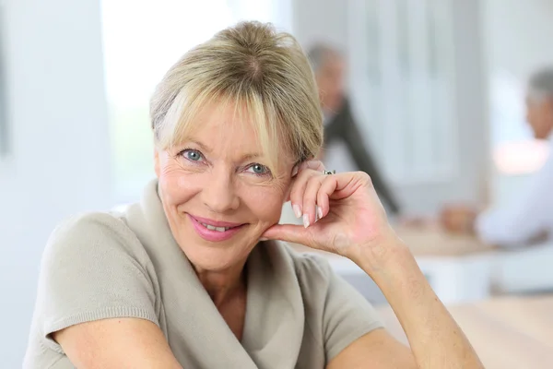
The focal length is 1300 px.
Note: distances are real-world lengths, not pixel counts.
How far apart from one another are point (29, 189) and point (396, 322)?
2.14m

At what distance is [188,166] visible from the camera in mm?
2183

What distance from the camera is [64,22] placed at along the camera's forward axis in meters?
5.03

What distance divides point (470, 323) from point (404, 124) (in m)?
9.12

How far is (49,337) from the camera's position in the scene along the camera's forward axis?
2.02 m

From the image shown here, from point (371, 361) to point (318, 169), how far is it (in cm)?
38

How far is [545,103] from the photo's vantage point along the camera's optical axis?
23.2 feet

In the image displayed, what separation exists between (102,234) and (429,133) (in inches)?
409

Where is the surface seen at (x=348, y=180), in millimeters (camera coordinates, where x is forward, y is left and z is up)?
(2475, -138, 8)

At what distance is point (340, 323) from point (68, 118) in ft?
9.07

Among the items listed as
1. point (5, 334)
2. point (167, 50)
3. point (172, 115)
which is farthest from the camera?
point (167, 50)

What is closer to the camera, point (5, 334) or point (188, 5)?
point (5, 334)

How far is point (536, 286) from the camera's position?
19.9ft

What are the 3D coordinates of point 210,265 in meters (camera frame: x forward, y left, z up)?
(2.28, 0.12, -0.14)

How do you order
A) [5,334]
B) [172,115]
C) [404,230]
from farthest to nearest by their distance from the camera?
[404,230]
[5,334]
[172,115]

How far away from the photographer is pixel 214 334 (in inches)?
87.3

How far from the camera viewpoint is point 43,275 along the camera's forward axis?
205 cm

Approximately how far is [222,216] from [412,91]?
10.1 metres

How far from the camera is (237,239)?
2299 millimetres

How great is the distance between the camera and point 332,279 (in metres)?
2.65

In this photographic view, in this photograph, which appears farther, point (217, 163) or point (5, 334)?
point (5, 334)

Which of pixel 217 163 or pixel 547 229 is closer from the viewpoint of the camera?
pixel 217 163

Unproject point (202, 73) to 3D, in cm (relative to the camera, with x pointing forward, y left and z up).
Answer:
(215, 12, 18)
